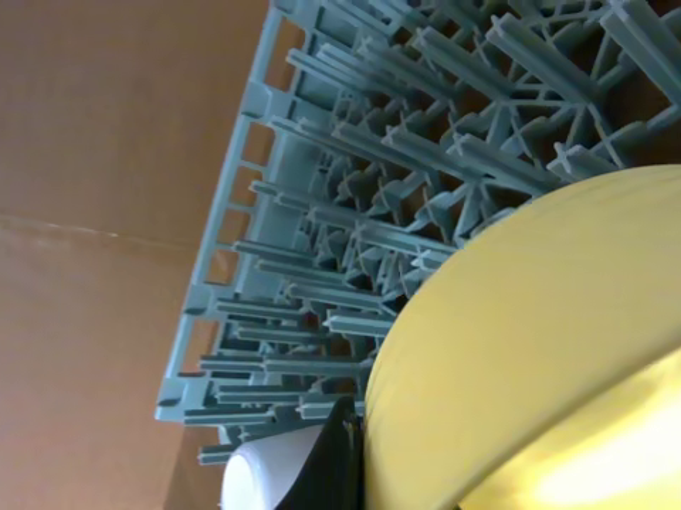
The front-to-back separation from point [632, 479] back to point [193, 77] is 41.5 cm.
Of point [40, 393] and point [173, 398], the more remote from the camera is point [40, 393].
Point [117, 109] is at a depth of 50.9 cm.
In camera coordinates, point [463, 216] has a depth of 28.1 cm.
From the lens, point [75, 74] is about 48.3 cm away.
